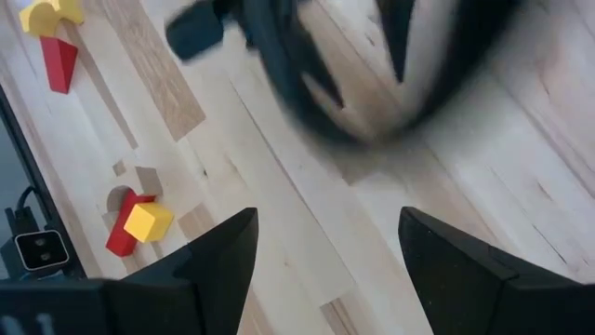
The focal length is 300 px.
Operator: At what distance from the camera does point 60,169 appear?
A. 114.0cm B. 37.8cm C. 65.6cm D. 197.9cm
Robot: B. 37.8cm
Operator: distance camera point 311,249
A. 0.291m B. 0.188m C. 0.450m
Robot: A. 0.291m
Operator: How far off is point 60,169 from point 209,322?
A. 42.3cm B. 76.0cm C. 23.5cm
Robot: A. 42.3cm
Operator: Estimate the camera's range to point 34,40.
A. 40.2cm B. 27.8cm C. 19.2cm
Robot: A. 40.2cm
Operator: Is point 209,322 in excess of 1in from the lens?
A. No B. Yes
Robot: B. Yes
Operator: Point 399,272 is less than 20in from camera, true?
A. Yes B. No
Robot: A. Yes
